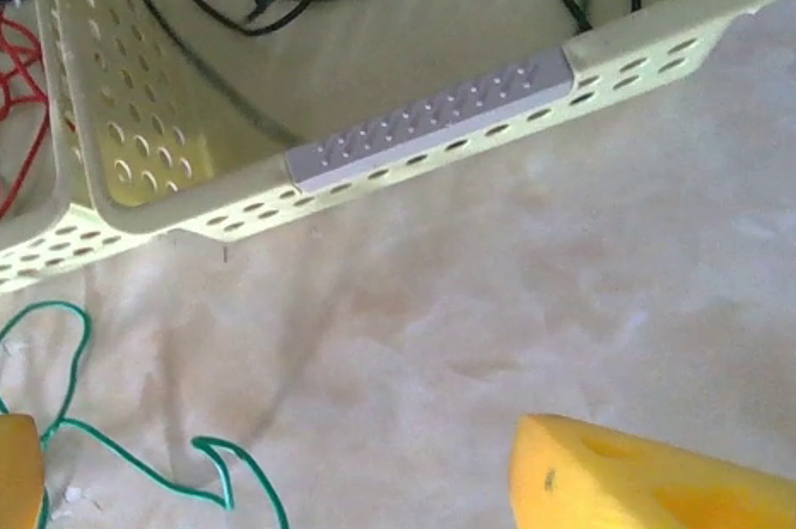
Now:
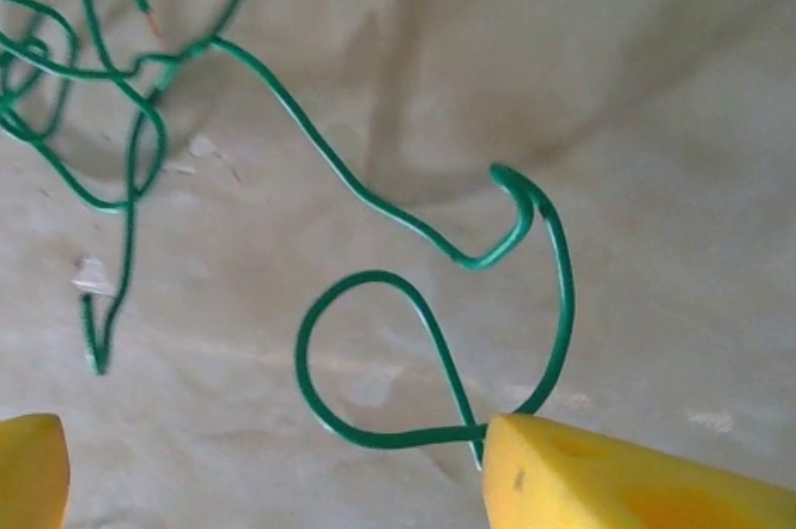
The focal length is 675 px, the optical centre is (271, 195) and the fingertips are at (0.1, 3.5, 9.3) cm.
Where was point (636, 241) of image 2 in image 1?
[328, 458]
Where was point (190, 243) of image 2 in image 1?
out of view
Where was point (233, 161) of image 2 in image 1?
[93, 496]
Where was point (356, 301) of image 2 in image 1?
out of view
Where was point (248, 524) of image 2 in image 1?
out of view
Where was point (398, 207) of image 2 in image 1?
[195, 489]
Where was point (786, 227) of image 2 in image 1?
[395, 417]
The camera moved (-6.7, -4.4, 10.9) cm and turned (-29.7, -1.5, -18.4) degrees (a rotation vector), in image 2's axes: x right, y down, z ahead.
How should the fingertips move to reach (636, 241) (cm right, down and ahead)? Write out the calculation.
In image 1: (328, 458)
Lens distortion: small
With the camera's turn undone = (328, 458) rotated by (29.7, 1.5, 18.4) degrees = (316, 108)
Shift in x = 316 - 636 = -320 px
Pixels from centre = 316 - 271 = 45 px
Depth = (focal length · move right - pixels from centre · move ahead) / shift = (675 · (-6.7) - 45 · 10.9) / (-320) = (-4522.5 - 490.5) / (-320) = -5013 / (-320) = 15.7 cm
Right of the camera = (x - centre x) · depth / focal length = (636 - 271) · 15.7 / 675 = 8.5 cm
Down from the camera = (y - centre y) · depth / focal length = (241 - 195) · 15.7 / 675 = 1.1 cm
Offset = (right, down, depth) - fingertips = (8.5, 1.1, 15.7) - (0.1, 3.5, 9.3) = (8.4, -2.4, 6.4) cm
Is that point where the fingertips would close? no
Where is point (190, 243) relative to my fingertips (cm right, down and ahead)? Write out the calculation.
In image 1: out of view, so can't triangulate
Depth by eye ≈ 19.8 cm
Right of the camera = (x - centre x) · depth / focal length = (190 - 271) · 19.8 / 675 = -2.4 cm
Down from the camera = (y - centre y) · depth / focal length = (243 - 195) · 19.8 / 675 = 1.4 cm
Offset = (right, down, depth) - fingertips = (-2.4, 1.4, 19.8) - (0.1, 3.5, 9.3) = (-2.5, -2.1, 10.5) cm
Is that point where the fingertips would close? no
